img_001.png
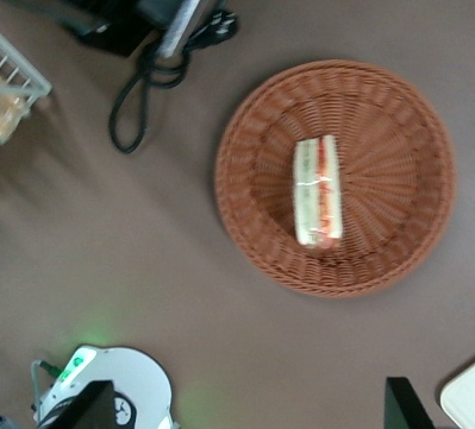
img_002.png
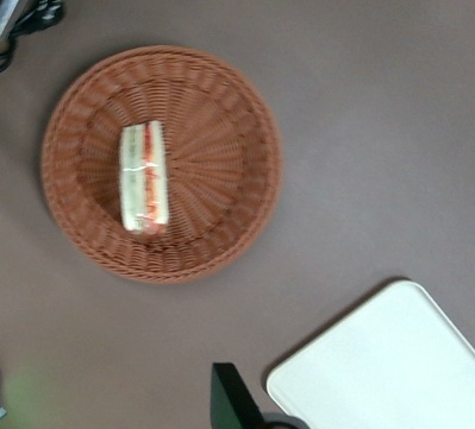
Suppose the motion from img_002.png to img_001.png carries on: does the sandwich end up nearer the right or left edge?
right

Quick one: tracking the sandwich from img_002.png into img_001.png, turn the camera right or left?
right

